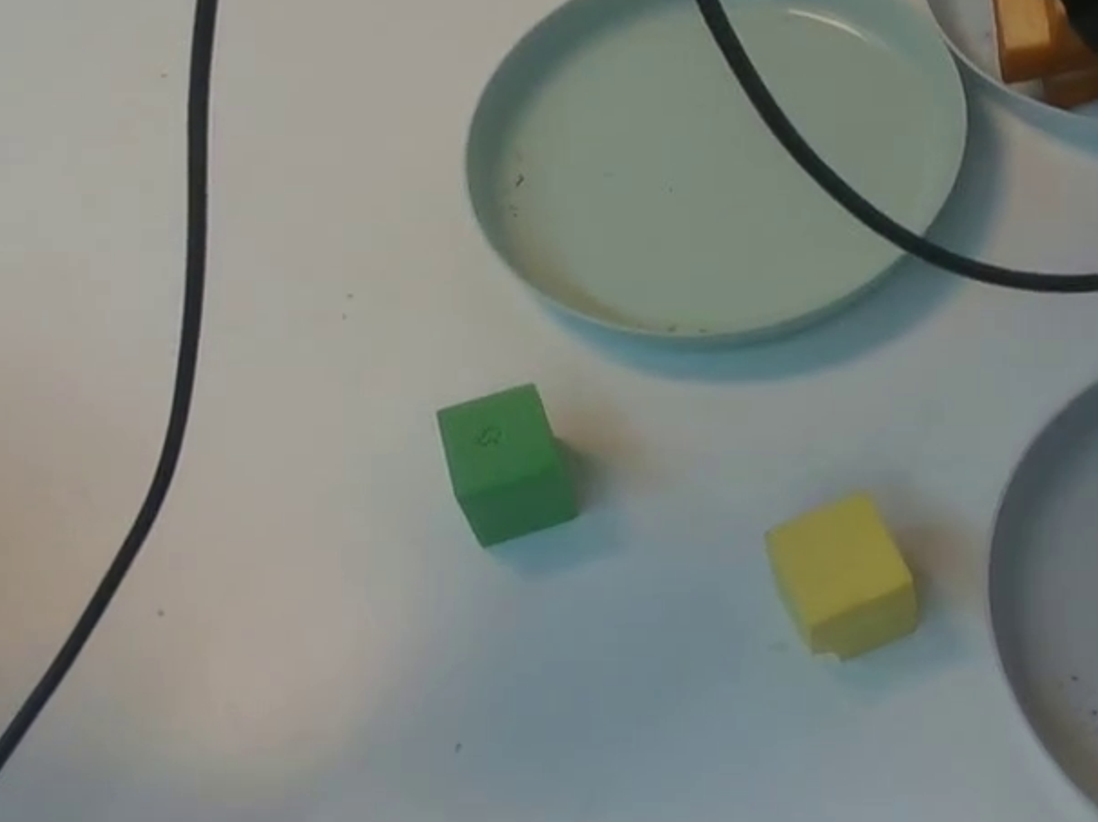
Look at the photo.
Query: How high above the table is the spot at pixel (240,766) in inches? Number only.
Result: 0.0
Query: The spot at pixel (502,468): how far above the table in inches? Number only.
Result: 1.3
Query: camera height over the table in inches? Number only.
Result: 18.7
